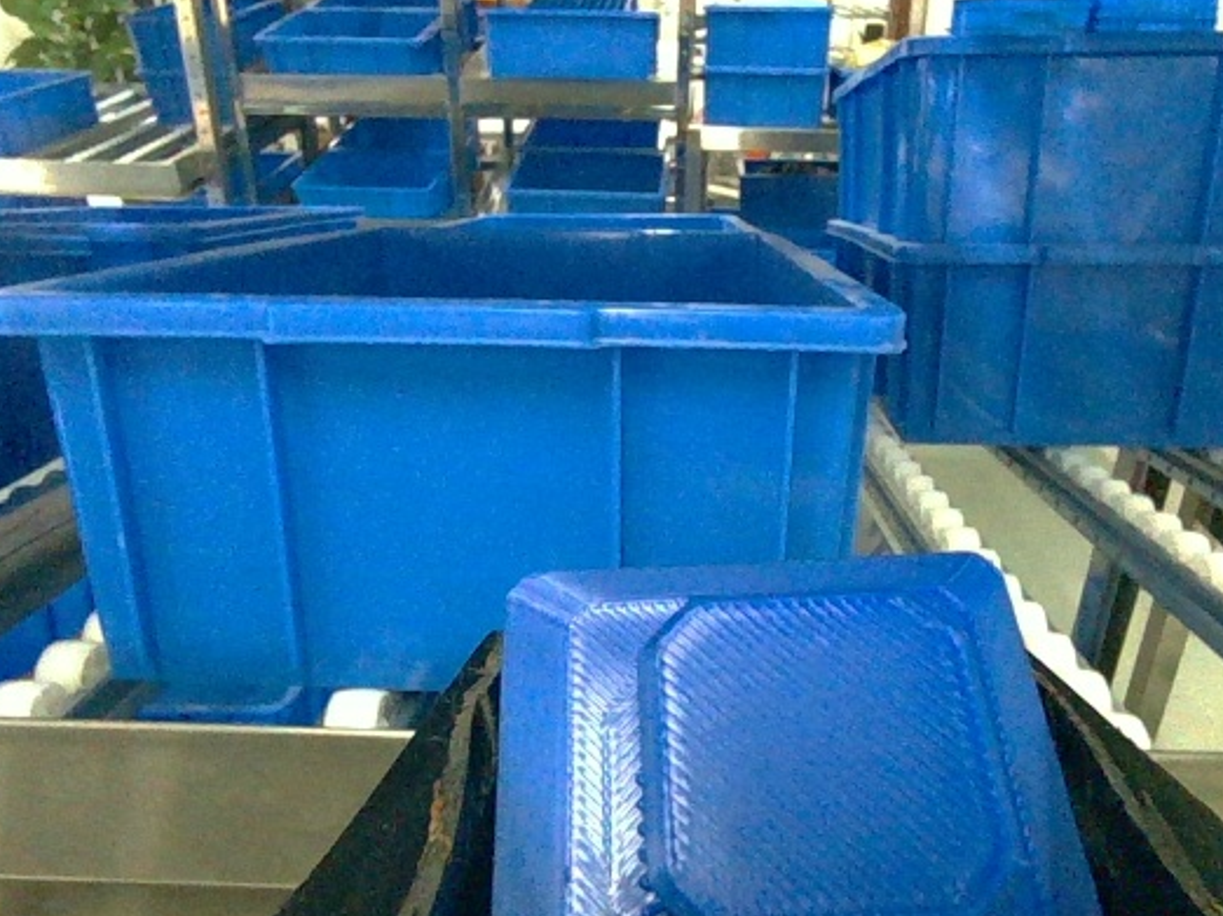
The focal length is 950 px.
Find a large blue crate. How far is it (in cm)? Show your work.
Location: (387, 422)
Endpoints: (78, 504), (867, 394)
Span in pixels = √((867 − 78)² + (504 − 394)²) = 797 px
Physical span ≈ 31.0 cm
Depth = focal length × physical span ÷ span in pixels = 950 × 31.0 ÷ 797 = 37.0 cm
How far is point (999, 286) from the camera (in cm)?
76.8
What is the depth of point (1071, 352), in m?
0.782
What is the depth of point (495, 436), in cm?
36.2
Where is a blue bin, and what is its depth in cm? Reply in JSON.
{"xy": [783, 774], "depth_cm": 6.5}
